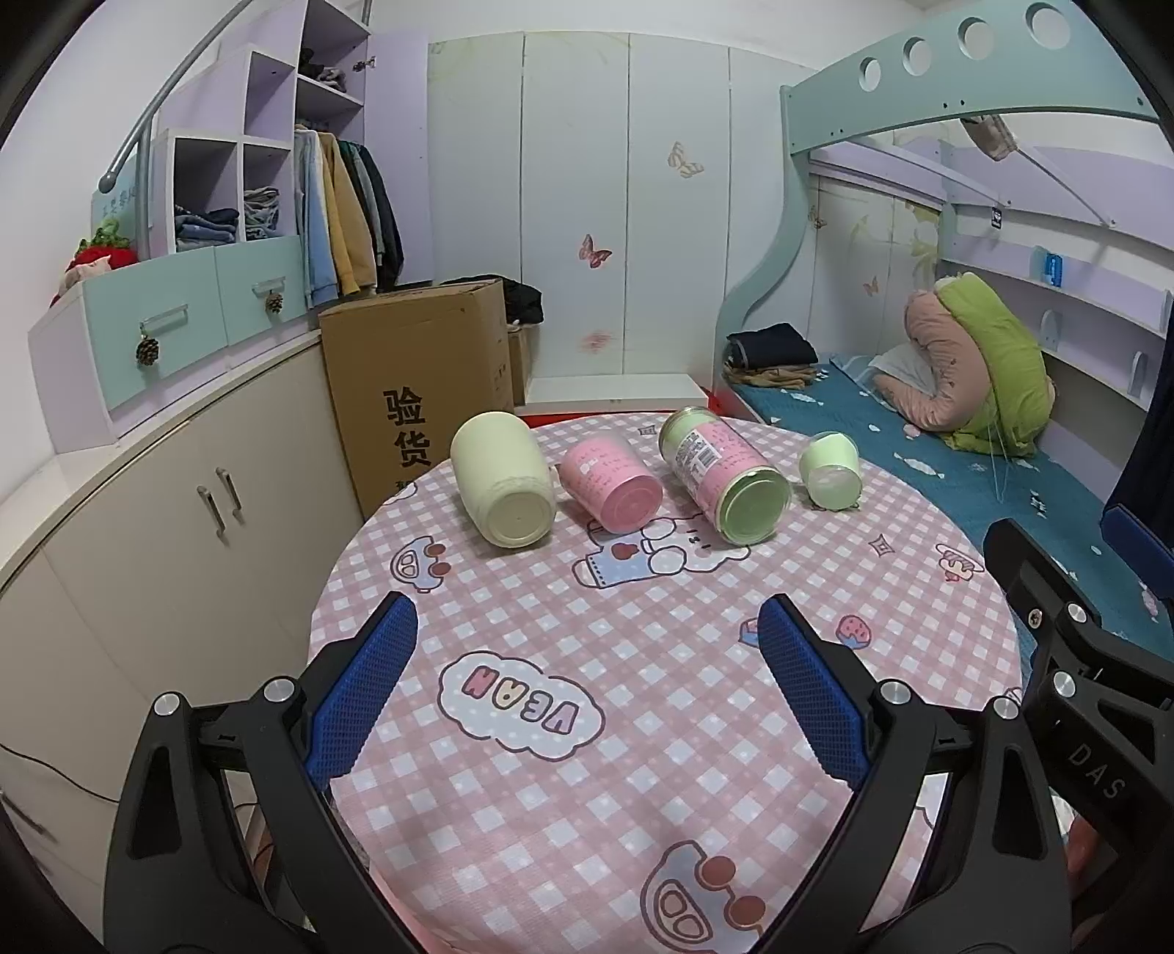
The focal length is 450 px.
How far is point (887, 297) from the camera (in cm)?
157.0
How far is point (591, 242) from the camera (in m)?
1.506
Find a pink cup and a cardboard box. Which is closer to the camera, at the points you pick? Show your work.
Pink cup: at (605, 475), depth ≈ 33.7 cm
Cardboard box: at (519, 332), depth ≈ 140.3 cm
Comparison: 33.7 < 140.3
Answer: pink cup
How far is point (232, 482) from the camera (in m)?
0.669
